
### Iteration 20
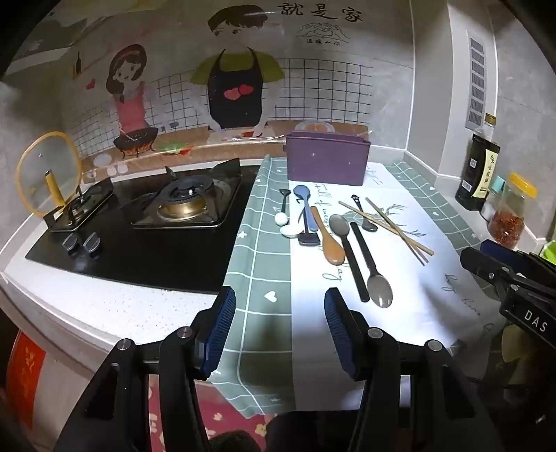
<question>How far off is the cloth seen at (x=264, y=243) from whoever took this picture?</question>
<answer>31.0 cm</answer>
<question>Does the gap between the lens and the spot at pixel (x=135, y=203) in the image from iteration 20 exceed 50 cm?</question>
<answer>nope</answer>
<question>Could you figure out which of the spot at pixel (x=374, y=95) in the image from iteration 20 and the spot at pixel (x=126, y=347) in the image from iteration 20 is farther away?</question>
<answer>the spot at pixel (x=374, y=95) in the image from iteration 20</answer>

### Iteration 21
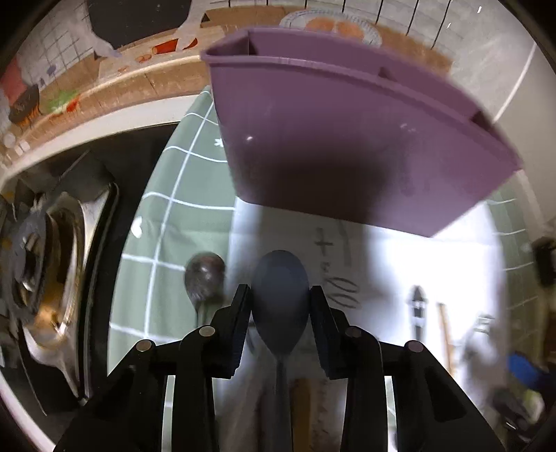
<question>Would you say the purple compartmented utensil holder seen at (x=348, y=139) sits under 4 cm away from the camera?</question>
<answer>nope</answer>
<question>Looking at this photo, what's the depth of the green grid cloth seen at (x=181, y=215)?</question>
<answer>13.8 cm</answer>
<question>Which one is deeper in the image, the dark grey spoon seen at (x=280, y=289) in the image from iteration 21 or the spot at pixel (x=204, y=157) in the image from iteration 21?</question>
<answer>the spot at pixel (x=204, y=157) in the image from iteration 21</answer>
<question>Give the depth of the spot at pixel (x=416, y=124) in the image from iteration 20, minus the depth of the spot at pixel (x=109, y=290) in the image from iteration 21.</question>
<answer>37.7 cm</answer>

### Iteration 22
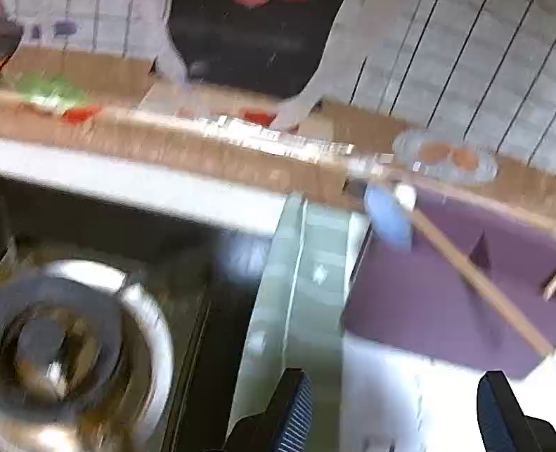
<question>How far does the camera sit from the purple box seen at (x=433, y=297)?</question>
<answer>28.8 cm</answer>
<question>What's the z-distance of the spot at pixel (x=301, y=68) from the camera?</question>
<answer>39.6 cm</answer>
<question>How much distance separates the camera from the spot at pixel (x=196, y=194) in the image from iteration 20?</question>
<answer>37.5 cm</answer>
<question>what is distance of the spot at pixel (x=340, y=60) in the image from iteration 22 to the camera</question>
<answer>38.3 cm</answer>

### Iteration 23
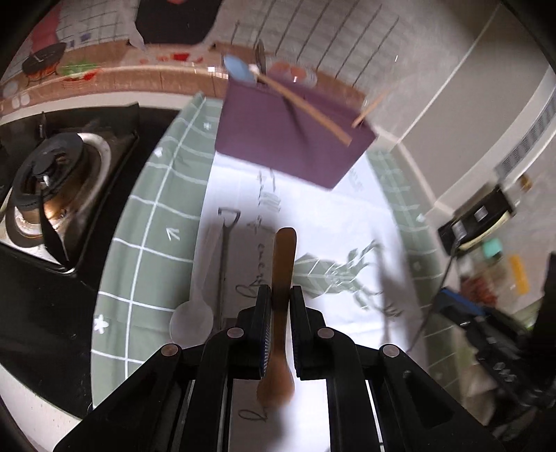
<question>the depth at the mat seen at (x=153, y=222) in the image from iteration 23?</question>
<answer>17.2 cm</answer>
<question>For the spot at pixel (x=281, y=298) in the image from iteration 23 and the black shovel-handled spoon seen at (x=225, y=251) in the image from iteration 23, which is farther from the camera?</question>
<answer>the black shovel-handled spoon seen at (x=225, y=251) in the image from iteration 23</answer>
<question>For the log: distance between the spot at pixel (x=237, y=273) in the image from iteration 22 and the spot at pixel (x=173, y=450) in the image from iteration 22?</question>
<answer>16.2 cm</answer>
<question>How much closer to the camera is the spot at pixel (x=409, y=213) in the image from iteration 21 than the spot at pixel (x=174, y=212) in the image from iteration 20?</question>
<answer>25.1 cm</answer>
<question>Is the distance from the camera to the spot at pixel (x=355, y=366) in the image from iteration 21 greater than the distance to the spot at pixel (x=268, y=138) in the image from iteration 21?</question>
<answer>nope</answer>
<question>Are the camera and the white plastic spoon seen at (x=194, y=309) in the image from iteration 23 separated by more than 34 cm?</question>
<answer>nope</answer>
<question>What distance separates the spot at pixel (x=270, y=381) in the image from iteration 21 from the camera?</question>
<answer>10.6 cm</answer>
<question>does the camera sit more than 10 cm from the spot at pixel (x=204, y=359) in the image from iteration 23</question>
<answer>nope</answer>
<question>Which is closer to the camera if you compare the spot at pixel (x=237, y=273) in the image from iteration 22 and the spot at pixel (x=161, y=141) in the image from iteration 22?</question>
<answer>the spot at pixel (x=237, y=273) in the image from iteration 22</answer>
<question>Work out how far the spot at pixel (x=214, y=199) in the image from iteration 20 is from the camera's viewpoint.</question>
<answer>40.7 cm</answer>
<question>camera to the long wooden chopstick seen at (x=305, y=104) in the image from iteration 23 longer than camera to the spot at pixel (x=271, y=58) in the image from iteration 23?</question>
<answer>nope</answer>
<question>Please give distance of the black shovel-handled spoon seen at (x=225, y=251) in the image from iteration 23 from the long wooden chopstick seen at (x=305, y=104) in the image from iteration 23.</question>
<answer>15.9 cm</answer>
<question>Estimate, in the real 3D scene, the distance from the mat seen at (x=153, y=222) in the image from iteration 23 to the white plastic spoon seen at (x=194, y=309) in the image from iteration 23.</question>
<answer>8.7 cm</answer>
